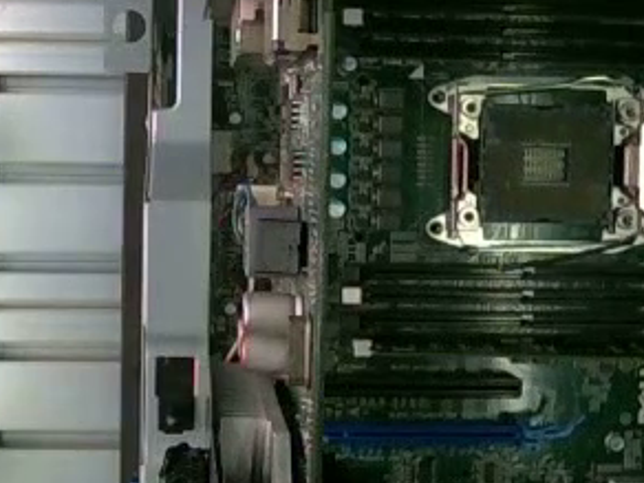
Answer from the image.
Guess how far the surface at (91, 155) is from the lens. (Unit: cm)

37.6cm

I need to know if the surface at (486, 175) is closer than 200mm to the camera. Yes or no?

no

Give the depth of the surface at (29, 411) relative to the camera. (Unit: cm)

37.8cm

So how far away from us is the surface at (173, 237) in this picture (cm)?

21.6cm

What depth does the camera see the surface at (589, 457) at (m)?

0.397m

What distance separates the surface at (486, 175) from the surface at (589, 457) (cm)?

13.2cm

